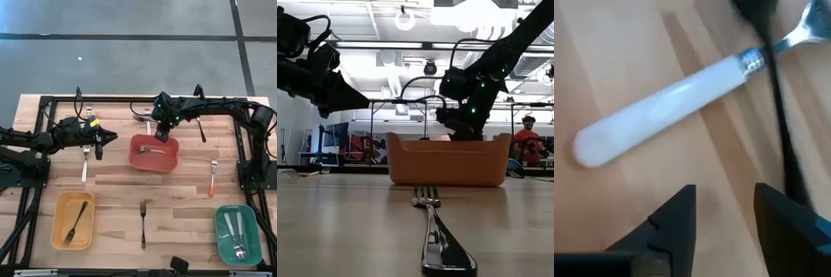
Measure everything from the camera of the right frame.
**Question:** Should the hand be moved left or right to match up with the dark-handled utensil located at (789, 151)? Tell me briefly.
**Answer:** Looks like right.

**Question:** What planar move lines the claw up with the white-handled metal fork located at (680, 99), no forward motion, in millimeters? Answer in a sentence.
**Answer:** Move the gripper 20 millimeters left and 34 millimeters up.

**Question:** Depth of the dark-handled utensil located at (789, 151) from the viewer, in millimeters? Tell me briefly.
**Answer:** About 124 millimeters from the camera.

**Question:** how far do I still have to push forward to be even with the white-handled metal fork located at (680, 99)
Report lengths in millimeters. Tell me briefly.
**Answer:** 26 millimeters from the fingertips.

